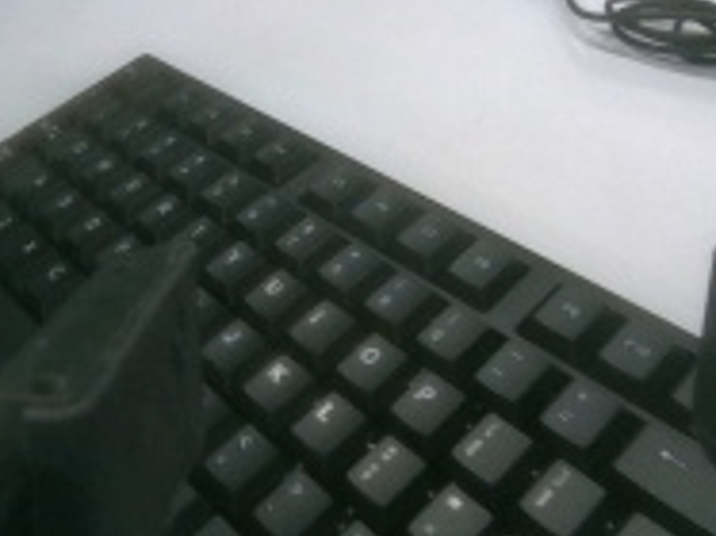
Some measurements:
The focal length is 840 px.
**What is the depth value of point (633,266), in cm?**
approx. 24.1 cm

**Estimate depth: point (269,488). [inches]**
approx. 7.5 in

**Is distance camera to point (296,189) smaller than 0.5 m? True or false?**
true

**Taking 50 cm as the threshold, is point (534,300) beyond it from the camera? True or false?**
false

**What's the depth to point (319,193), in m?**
approx. 0.252 m

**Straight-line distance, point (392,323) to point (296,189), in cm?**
approx. 6.9 cm

